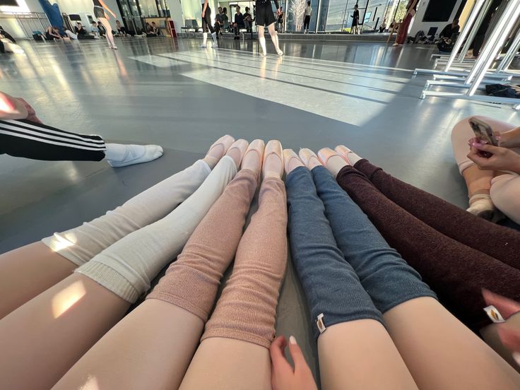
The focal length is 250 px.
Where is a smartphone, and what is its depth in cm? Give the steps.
Position in the image: (483, 133)
Endpoints: (473, 116), (492, 155)
Apparent span = √((492 - 473)² + (155 - 116)²) = 43 px
Real span ≈ 13.8 cm
Distance = focal length × real span / apparent span = 250 × 13.8 / 43 = 80.2 cm
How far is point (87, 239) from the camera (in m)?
0.640
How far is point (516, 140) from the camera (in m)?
0.824
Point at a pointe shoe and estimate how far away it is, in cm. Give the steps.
Position in the image: (271, 160)
Endpoints: (272, 176), (274, 140)
Apparent span = √((274 - 272)² + (176 - 140)²) = 36 px
Real span ≈ 14.7 cm
Distance = focal length × real span / apparent span = 250 × 14.7 / 36 = 102.1 cm
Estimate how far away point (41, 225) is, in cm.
84.4
